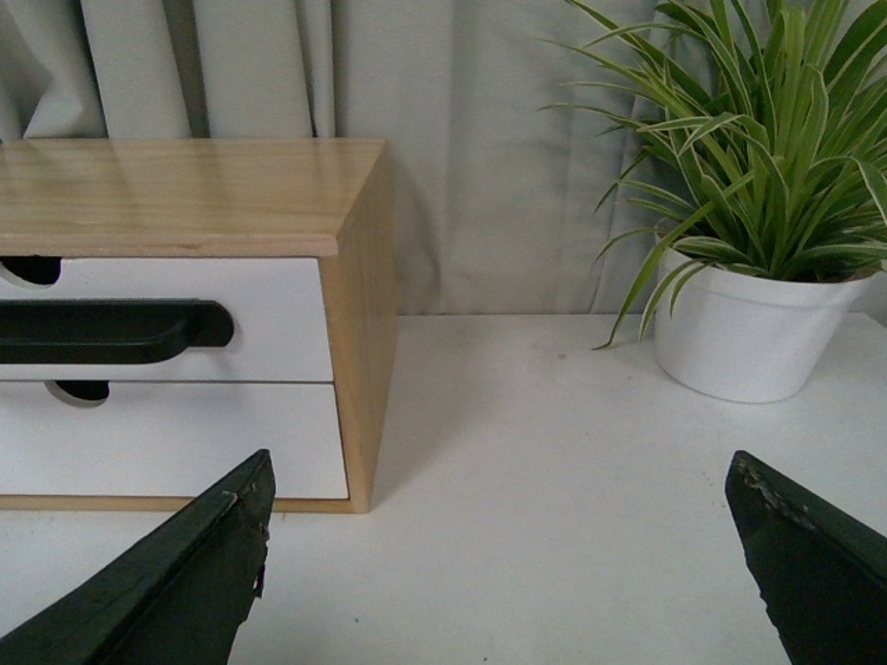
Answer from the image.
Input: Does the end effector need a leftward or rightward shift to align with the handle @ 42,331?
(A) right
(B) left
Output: (B) left
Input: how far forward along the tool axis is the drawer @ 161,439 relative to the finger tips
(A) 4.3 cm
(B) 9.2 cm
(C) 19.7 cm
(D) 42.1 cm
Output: (C) 19.7 cm
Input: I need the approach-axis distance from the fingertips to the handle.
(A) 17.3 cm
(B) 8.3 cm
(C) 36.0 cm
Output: (A) 17.3 cm
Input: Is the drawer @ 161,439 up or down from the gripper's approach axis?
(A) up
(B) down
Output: (B) down
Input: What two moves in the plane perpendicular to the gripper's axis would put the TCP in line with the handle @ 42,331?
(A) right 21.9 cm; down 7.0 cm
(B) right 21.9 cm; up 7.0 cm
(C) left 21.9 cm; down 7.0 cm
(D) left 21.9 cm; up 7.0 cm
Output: (C) left 21.9 cm; down 7.0 cm
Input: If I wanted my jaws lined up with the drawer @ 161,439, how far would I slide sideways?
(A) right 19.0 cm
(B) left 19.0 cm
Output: (B) left 19.0 cm
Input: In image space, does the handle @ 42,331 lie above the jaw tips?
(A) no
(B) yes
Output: (B) yes
